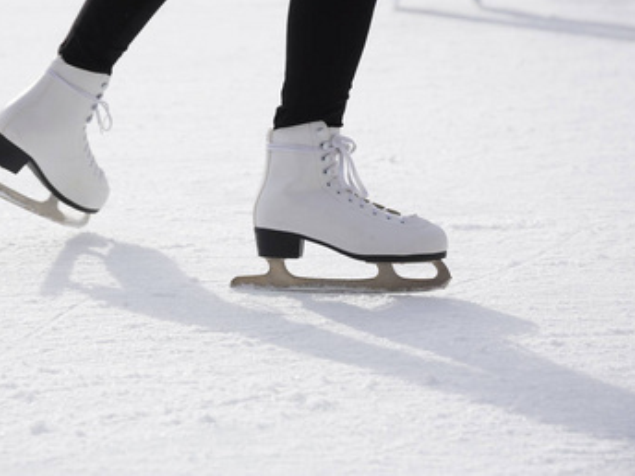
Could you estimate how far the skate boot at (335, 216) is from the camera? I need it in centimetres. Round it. 232 cm
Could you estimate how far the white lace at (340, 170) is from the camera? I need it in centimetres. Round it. 234 cm
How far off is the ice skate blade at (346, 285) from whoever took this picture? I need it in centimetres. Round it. 235 cm
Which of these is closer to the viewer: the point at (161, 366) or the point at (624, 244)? The point at (161, 366)
